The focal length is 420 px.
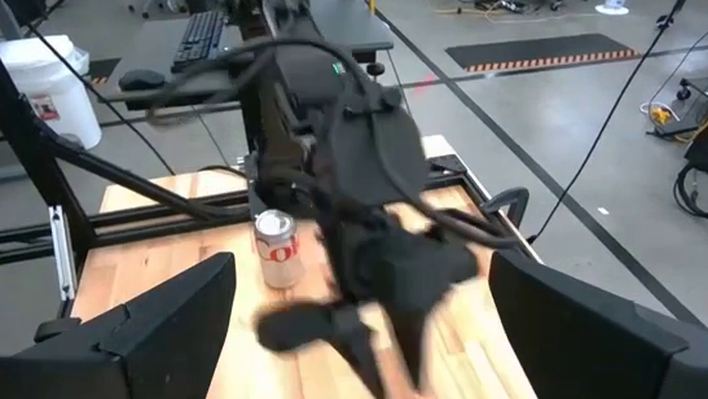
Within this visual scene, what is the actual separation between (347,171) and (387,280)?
0.087 m

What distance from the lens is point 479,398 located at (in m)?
0.547

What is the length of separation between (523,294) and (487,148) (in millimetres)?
2595

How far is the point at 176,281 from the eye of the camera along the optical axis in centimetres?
8.4

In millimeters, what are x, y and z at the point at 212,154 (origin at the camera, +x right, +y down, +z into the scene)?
(-824, -260, 2394)

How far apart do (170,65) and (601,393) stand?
4.169 feet

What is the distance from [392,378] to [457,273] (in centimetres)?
32.3

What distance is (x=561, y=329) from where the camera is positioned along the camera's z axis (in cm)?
8.2

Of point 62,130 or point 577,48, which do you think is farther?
point 577,48

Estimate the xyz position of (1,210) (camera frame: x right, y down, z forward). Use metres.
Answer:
(-1.778, 0.056, 1.992)

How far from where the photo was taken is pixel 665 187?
2297 millimetres

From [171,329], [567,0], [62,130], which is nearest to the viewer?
[171,329]

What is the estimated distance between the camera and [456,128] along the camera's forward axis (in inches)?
107.00

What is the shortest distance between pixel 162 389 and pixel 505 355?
60.6 cm

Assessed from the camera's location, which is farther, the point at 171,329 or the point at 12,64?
the point at 12,64

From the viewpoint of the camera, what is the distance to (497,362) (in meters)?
0.587

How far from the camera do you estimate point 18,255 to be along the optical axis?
699 millimetres

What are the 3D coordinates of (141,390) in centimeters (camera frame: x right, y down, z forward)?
(-3.3, 2.9, 6.3)

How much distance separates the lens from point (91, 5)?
438.9 centimetres

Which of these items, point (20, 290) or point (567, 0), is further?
point (567, 0)

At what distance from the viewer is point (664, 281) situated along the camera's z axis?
5.926 feet

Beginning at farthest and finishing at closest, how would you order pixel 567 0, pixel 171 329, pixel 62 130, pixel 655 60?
pixel 567 0 > pixel 655 60 > pixel 62 130 > pixel 171 329

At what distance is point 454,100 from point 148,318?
3.103m
